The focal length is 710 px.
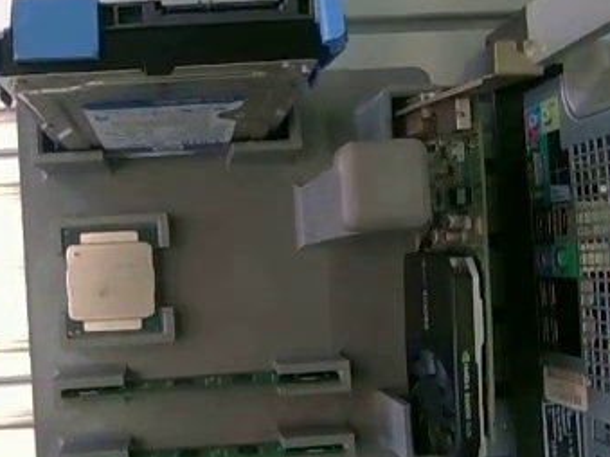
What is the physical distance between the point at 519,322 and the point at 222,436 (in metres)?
0.165

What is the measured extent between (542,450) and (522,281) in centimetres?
8.7

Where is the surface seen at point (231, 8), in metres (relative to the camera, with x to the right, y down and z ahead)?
(-0.024, -0.069, 0.225)

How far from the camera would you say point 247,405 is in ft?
1.182

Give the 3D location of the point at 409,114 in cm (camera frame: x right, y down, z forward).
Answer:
(4.8, -5.3, 34.5)

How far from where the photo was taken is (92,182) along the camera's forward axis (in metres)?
0.355

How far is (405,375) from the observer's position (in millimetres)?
374

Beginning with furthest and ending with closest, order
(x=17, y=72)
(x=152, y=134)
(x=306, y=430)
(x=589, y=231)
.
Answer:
(x=306, y=430) → (x=589, y=231) → (x=152, y=134) → (x=17, y=72)

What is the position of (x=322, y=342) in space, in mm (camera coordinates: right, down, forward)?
(9, 59, 370)

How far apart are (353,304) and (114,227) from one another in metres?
0.129

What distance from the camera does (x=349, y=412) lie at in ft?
1.213

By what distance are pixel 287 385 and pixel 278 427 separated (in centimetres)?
3.0

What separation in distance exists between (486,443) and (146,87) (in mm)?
205

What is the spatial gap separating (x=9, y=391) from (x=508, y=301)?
0.871 feet

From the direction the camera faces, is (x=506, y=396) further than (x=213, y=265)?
Yes

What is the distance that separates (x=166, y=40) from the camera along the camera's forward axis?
0.219m

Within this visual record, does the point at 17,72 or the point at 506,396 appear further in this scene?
the point at 506,396

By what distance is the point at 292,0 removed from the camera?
0.227 meters

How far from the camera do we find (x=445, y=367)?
0.315 m

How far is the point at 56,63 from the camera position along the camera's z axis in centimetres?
21.0

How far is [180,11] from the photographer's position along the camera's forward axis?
0.727 feet

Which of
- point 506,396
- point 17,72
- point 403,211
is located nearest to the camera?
point 17,72
